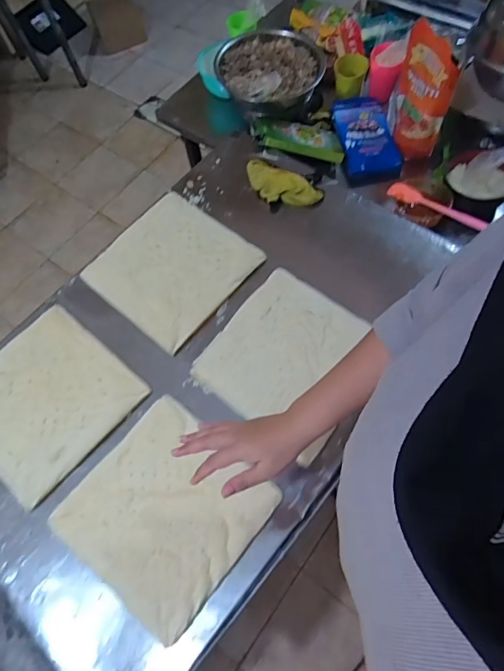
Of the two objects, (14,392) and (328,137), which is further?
(328,137)

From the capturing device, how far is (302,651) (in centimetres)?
120.4

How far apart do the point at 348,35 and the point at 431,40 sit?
11.95 inches

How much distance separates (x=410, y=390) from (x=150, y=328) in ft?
1.787

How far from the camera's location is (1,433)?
70.7cm

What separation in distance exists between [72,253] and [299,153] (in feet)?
3.865

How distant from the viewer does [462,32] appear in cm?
106.0

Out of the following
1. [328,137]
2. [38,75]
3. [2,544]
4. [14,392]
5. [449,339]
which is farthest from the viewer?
[38,75]

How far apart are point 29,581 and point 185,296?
49.6 cm

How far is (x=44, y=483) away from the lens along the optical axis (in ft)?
2.204

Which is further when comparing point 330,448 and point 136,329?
point 136,329

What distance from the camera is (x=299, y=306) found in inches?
30.59

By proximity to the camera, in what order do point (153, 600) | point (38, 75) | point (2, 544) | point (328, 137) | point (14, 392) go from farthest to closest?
point (38, 75), point (328, 137), point (14, 392), point (2, 544), point (153, 600)

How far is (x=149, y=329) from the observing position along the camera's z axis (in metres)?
0.772

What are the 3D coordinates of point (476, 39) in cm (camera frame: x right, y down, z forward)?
(47.9, -63.1, 93.6)

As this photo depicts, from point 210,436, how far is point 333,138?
73.6 cm

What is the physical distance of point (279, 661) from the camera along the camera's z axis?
1.195 m

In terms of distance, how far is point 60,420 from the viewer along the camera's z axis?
714 millimetres

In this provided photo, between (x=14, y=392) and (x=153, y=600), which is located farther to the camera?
(x=14, y=392)

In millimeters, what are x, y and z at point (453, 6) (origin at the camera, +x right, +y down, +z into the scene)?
(489, -797, 1066)

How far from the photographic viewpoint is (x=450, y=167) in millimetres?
911

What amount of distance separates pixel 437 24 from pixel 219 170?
69.8cm

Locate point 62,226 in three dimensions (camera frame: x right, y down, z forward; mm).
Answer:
(-816, -470, 1897)
